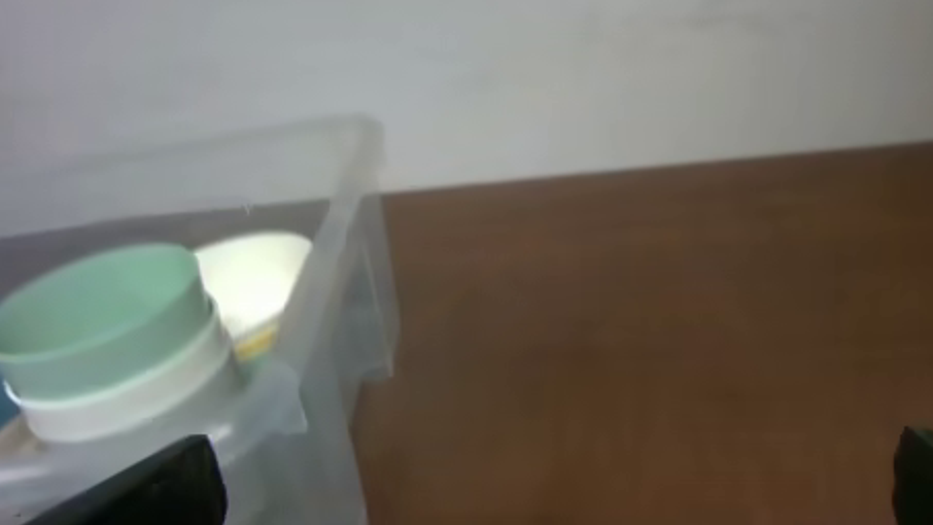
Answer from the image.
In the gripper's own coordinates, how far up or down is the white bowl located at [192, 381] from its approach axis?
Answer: 90mm down
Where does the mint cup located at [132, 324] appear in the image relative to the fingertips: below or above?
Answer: Above
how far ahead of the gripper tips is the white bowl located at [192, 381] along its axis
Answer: 136mm
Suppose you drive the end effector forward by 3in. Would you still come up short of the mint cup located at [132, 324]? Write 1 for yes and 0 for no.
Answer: 1
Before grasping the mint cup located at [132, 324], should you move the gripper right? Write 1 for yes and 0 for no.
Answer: 0
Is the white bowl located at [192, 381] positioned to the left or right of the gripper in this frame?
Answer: Left
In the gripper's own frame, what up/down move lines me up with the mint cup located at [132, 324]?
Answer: 59mm down
